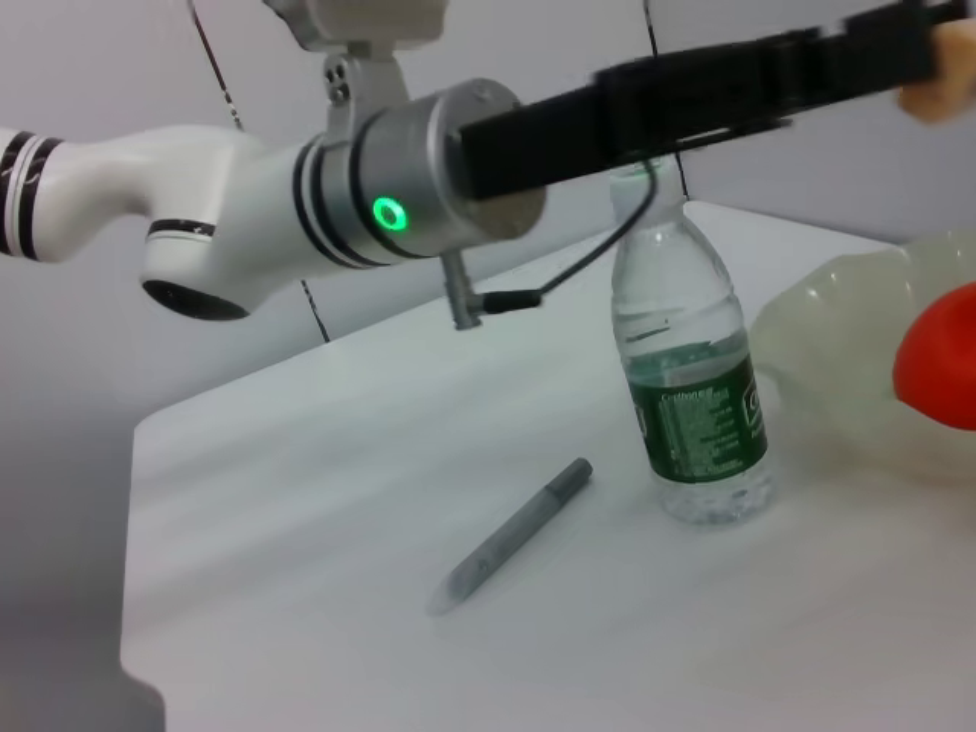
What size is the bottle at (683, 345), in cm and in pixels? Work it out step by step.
True span ≈ 16.0 cm
Endpoints: (650, 209), (728, 523)
Span in the image = √((728 − 650)² + (523 − 209)²) = 324 px
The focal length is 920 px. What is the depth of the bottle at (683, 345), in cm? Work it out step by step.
Depth = focal length × true span ÷ span in the image = 920 × 16.0 ÷ 324 = 45.4 cm
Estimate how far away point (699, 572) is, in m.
0.432
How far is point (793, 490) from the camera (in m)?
0.467
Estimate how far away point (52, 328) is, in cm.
81.9
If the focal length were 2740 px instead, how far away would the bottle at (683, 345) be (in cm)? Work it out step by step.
Depth = focal length × true span ÷ span in the image = 2740 × 16.0 ÷ 324 = 135.3 cm
